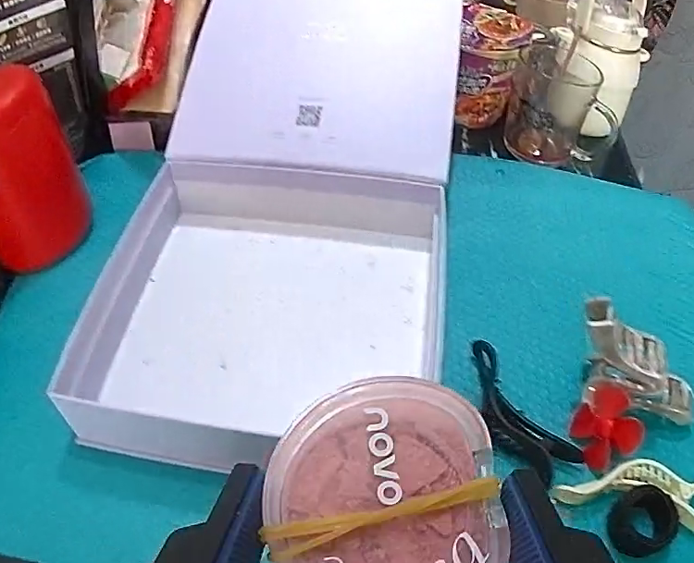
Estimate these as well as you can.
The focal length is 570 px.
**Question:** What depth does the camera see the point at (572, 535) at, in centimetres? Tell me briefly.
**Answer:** In this image, the depth of the point at (572, 535) is roughly 8.6 centimetres.

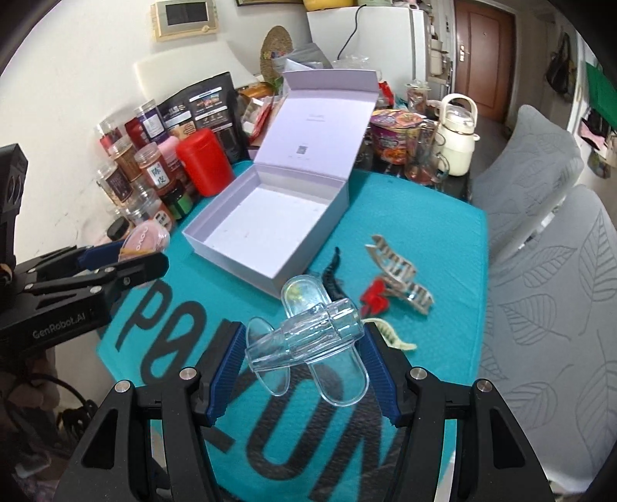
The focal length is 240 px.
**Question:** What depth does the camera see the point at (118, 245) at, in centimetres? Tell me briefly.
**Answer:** In this image, the depth of the point at (118, 245) is roughly 15.6 centimetres.

